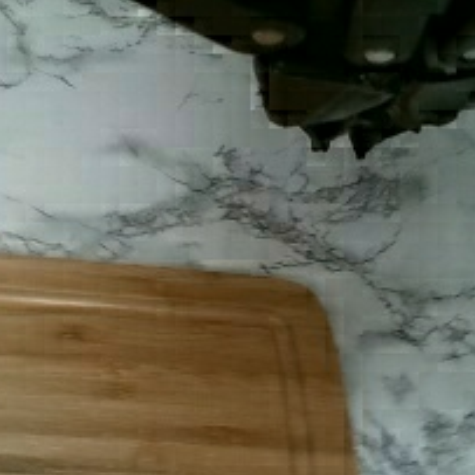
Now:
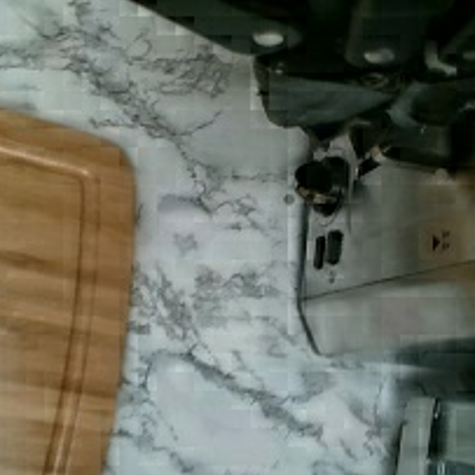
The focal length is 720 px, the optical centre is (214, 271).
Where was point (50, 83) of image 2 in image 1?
[211, 235]
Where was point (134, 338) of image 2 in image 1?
out of view
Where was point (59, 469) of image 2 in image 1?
out of view
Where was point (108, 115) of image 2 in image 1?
[279, 257]
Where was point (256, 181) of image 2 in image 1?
[462, 299]
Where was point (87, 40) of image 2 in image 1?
[241, 186]
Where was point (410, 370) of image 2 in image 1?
out of view
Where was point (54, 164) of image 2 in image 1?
[237, 317]
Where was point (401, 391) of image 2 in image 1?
out of view
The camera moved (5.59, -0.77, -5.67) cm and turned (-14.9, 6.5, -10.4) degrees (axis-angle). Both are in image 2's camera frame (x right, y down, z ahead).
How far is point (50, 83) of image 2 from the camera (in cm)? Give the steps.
In image 1: (211, 235)
Lens distortion: small
With the camera's turn undone = (211, 235) rotated by (14.9, -6.5, 10.4) degrees = (151, 33)
Disparity in x = 151 - 50 = 101 px
Pixels from centre = 151 - 214 = -63 px
Depth = (focal length * move right - pixels from centre * move ahead) / disparity = (720 * 5.59 - (-63) * (-5.67)) / 101 = (4024.8 - 357.21) / 101 = 3667.59 / 101 = 36.3 cm
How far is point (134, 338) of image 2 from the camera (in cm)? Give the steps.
In image 1: out of view, so can't triangulate
Depth by eye ~ 36.4 cm
